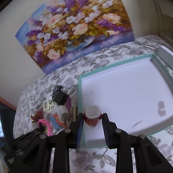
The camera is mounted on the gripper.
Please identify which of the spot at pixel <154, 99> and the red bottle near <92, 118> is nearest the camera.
the red bottle near <92, 118>
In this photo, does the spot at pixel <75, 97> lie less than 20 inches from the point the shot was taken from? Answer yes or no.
yes
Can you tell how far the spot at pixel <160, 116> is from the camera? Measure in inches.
5.2 inches
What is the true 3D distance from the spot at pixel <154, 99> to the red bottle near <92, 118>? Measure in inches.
7.4 inches
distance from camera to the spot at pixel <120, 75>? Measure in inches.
10.0 inches
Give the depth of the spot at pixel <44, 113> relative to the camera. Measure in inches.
13.2 inches
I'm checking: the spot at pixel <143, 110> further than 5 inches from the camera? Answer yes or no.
yes
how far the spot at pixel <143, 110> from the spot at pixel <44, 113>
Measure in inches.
15.4 inches
